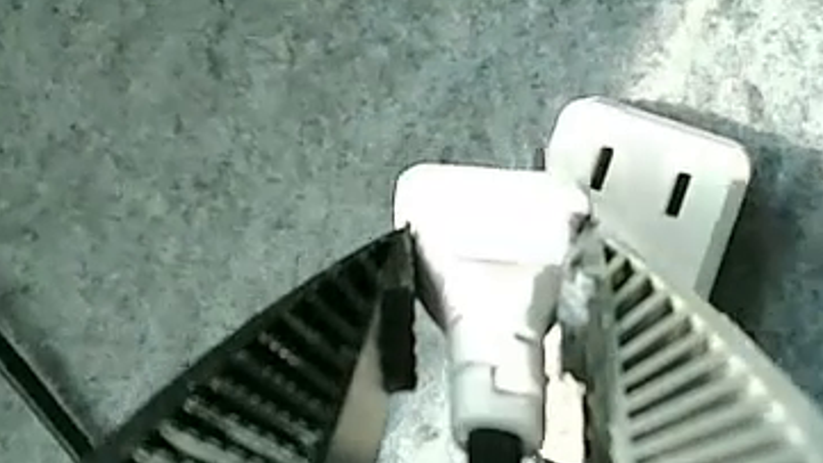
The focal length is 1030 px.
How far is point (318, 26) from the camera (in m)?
0.19
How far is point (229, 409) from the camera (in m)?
0.10
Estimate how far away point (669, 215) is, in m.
0.16
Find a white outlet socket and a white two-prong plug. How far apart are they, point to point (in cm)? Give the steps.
White outlet socket: at (653, 183), depth ≈ 15.8 cm
White two-prong plug: at (475, 238), depth ≈ 12.2 cm
Gap across the image ≈ 2.7 cm
Depth gap = 15.8 - 12.2 = 3.6 cm
Straight-line distance = √(gap across the image² + depth gap²) = √(2.7² + 3.6²) = 4.5 cm
